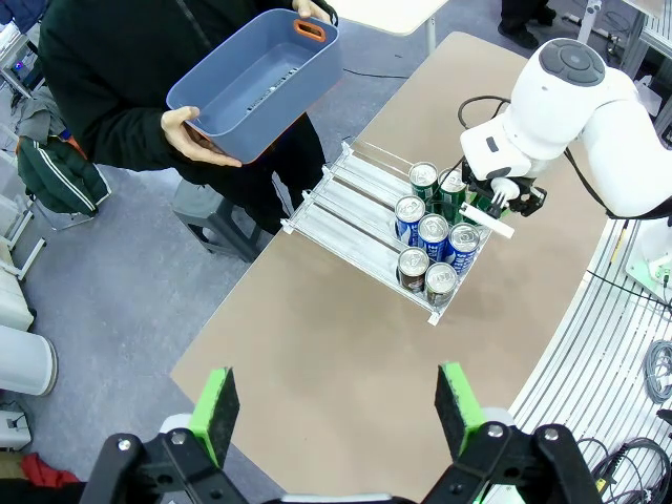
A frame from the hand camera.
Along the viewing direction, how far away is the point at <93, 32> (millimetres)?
471 mm
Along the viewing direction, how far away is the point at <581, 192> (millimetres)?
712 mm
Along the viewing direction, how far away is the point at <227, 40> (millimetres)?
582 mm
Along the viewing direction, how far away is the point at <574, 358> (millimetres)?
720 mm
